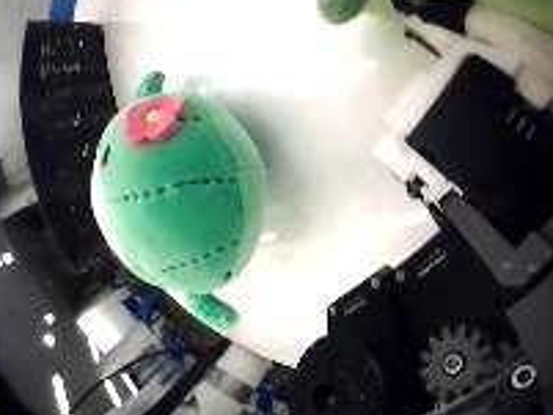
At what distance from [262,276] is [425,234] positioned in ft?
0.501

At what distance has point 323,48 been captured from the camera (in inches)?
3.23

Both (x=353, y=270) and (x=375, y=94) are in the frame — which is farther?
(x=353, y=270)

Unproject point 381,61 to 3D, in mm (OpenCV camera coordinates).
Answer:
(48, -67, 72)

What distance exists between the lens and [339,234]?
0.137 meters

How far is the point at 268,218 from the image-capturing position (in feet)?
0.533

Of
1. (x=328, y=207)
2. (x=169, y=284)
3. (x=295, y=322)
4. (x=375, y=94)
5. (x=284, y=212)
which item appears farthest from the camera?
(x=295, y=322)

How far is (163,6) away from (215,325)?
0.246m

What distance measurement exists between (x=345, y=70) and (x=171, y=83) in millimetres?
147

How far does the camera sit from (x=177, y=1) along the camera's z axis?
0.107m

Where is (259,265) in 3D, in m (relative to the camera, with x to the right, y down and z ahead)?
(-0.016, 0.055, 0.201)

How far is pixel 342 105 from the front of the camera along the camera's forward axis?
0.093 m

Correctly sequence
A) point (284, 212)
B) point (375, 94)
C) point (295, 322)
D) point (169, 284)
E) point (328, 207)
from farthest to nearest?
point (295, 322) → point (284, 212) → point (328, 207) → point (169, 284) → point (375, 94)

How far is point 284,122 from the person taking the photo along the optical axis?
11.5 centimetres

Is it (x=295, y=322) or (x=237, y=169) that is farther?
(x=295, y=322)

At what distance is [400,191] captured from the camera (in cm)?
10.0

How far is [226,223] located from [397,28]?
4.56 inches

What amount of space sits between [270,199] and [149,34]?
7.65 inches

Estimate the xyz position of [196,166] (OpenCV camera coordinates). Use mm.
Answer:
(-30, -14, 75)

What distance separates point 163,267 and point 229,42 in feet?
0.435

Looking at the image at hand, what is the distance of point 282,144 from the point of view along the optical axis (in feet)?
0.405

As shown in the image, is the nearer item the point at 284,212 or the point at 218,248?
the point at 218,248

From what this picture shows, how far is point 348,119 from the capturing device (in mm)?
95
